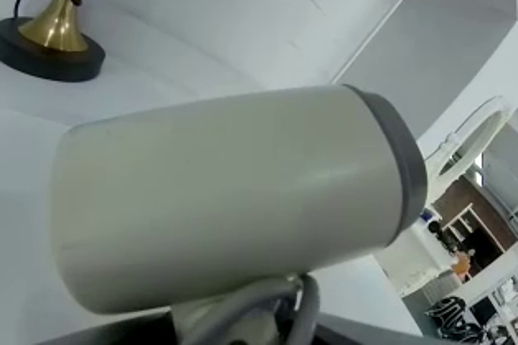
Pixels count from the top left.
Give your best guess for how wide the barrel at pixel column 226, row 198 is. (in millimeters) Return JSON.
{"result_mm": 56}
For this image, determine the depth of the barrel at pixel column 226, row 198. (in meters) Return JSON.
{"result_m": 0.064}
